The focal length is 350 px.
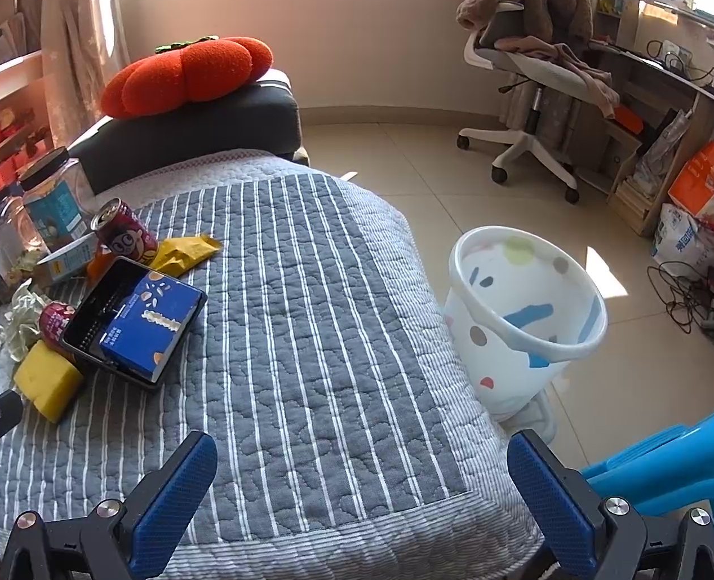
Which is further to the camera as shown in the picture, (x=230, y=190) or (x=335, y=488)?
(x=230, y=190)

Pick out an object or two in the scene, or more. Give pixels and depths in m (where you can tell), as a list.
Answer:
- white spotted plastic bin (526, 327)
- beige tiled floor (607, 282): 0.829 m

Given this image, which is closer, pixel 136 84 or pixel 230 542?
pixel 230 542

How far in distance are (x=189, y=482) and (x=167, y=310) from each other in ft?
0.735

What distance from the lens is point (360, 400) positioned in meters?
0.269

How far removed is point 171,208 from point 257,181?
139 millimetres

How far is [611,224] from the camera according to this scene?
1085 millimetres

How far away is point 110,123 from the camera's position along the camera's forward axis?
561mm

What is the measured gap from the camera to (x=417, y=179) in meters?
1.143

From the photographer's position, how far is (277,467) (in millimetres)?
227

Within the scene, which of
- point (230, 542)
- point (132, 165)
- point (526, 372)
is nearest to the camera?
point (230, 542)

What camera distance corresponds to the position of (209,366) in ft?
0.941

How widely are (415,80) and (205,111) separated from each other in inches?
50.84

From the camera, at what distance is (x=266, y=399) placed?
0.267m

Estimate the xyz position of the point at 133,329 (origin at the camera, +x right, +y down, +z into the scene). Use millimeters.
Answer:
(-185, 27, 244)

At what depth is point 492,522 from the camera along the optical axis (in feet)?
0.683

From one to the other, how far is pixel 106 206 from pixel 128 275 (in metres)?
0.111

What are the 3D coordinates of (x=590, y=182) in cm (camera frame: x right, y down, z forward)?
(110.4, -55.5, 133.7)
